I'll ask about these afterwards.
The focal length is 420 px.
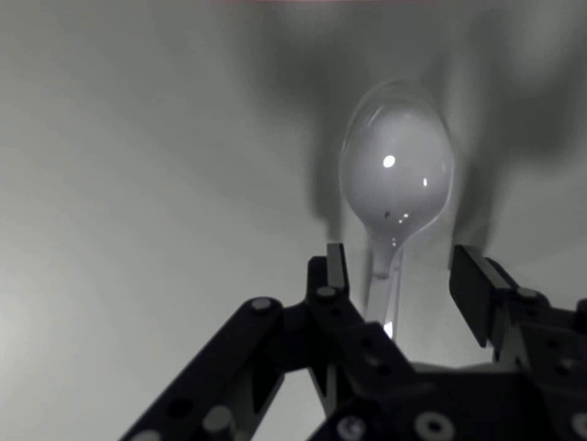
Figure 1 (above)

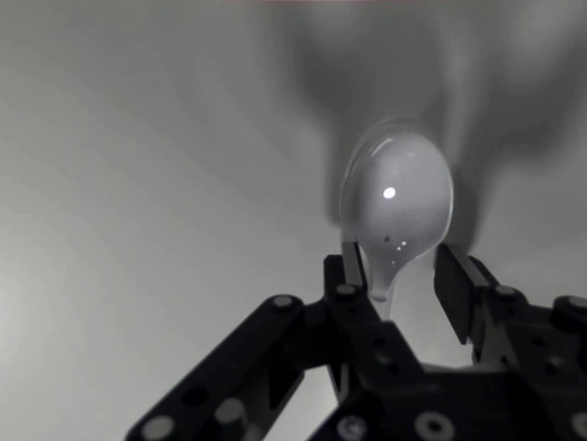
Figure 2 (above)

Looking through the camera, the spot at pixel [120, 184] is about 7.3 in away.
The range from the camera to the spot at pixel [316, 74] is 6.0 in.
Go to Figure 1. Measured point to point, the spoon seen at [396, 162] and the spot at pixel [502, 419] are 3.9 in apart.
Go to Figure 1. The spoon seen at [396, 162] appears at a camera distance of 6.1 in.
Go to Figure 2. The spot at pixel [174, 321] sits 8.2 in from the camera.
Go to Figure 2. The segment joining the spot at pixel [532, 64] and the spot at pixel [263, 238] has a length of 4.7 in.
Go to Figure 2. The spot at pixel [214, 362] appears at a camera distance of 3.8 in.
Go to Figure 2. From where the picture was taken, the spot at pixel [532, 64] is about 5.3 in away.
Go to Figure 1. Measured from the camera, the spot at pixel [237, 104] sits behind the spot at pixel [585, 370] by 3.1 in.
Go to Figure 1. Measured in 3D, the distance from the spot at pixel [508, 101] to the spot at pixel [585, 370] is 3.7 in.
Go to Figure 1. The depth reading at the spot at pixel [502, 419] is 3.0 in.
